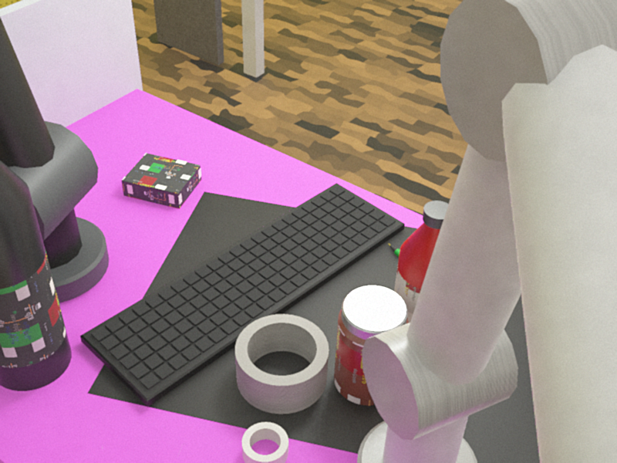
Input: Find the distance between pixel 182,128 and the box near 162,180.
Output: 18.5 centimetres
Input: Range to pixel 370,461?
Output: 74.5 centimetres
Input: What's the distance between pixel 603,307 and pixel 370,461?
Output: 50.6 centimetres
